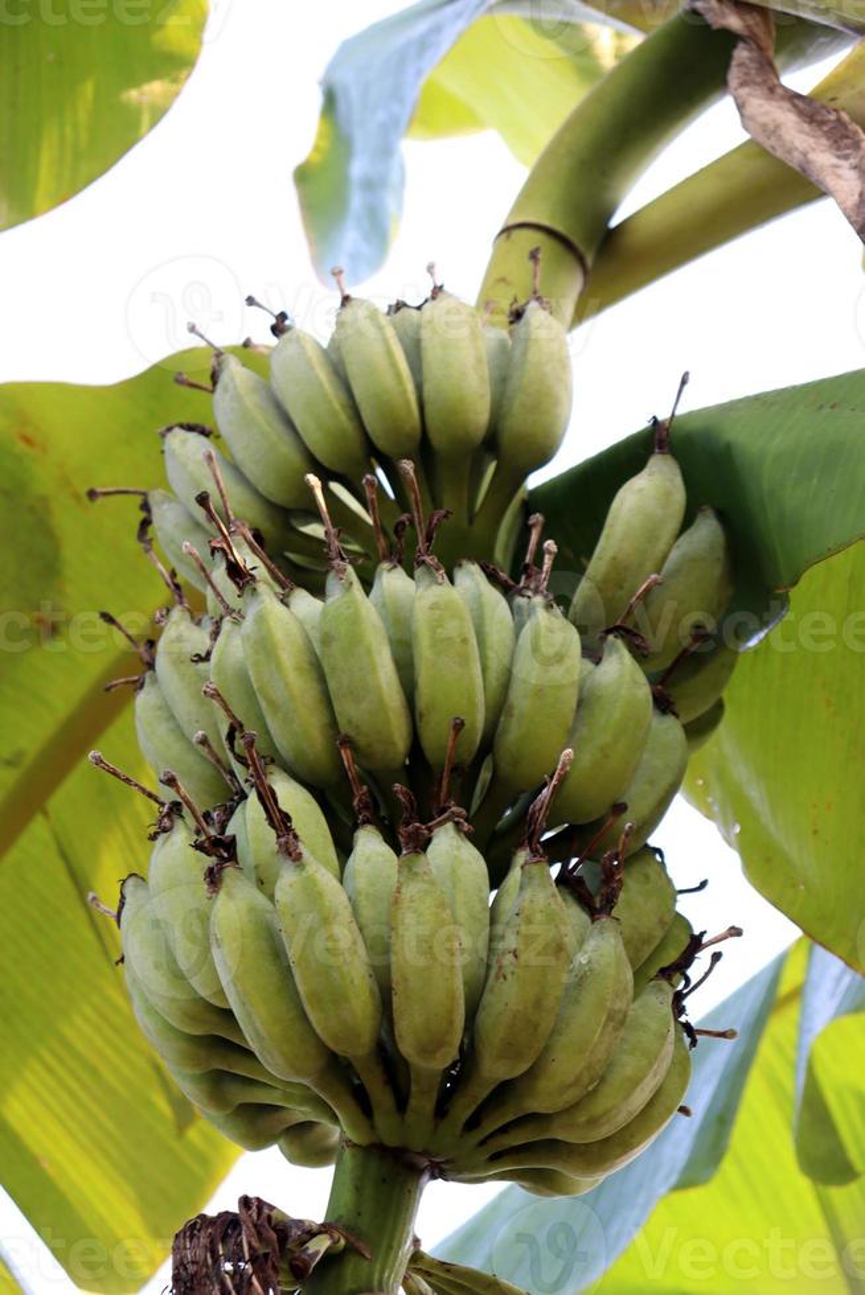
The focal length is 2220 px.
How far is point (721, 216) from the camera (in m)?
1.199
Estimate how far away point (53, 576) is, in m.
1.283
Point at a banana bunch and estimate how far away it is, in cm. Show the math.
Position in the image: (415, 759)
Edges: (396, 309), (442, 1175)
Span in the image = √((442 − 396)² + (1175 − 309)²) = 867 px
True span ≈ 38.7 cm
Depth = focal length × true span ÷ span in the image = 2220 × 38.7 ÷ 867 = 99.1 cm
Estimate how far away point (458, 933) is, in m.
0.902
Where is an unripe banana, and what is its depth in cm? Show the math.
Position in the image: (425, 983)
Edges: (419, 851), (422, 1142)
Span in the image = √((422 − 419)² + (1142 − 851)²) = 291 px
True span ≈ 11.7 cm
Depth = focal length × true span ÷ span in the image = 2220 × 11.7 ÷ 291 = 89.3 cm
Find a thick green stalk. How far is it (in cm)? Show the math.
Position in the image: (603, 160)
Edges: (495, 311), (704, 23)
Span in the image = √((704 − 495)² + (311 − 23)²) = 356 px
True span ≈ 19.3 cm
Depth = focal length × true span ÷ span in the image = 2220 × 19.3 ÷ 356 = 120.4 cm
